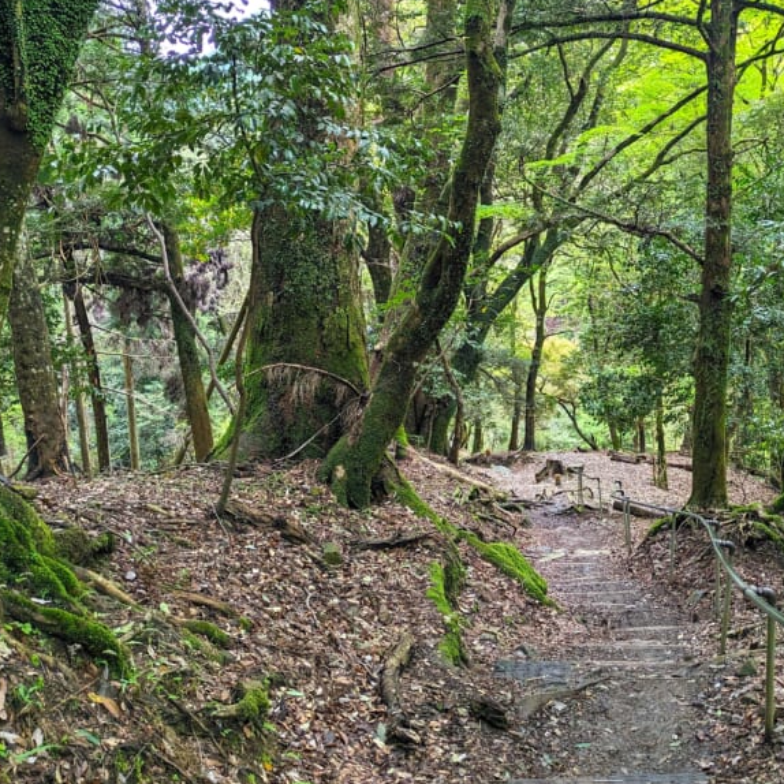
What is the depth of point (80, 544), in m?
4.77
